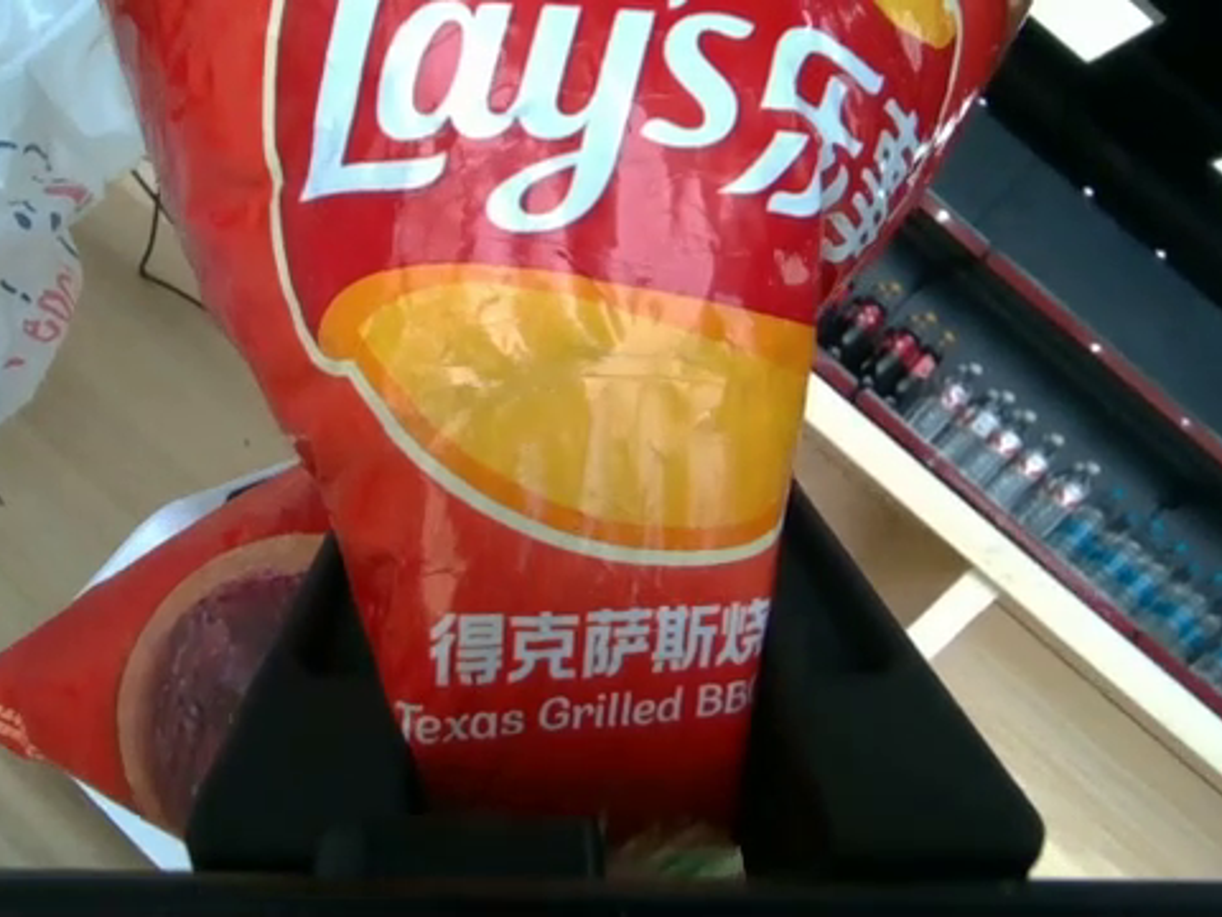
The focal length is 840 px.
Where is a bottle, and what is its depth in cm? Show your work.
Location: (933, 411)
Endpoints: (914, 431), (979, 366)
Apparent size = sqrt((979 - 914)^2 + (431 - 366)^2) = 92 px
Physical size: about 24.8 cm
Depth = focal length * physical size / apparent size = 840 * 24.8 / 92 = 226.4 cm
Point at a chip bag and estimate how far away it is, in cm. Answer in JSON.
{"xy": [548, 398], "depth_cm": 6.7}
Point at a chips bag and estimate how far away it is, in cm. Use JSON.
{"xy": [187, 610], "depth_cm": 10.0}
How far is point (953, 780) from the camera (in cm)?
6.7
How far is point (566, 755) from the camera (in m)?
0.076
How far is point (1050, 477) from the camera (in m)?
2.195
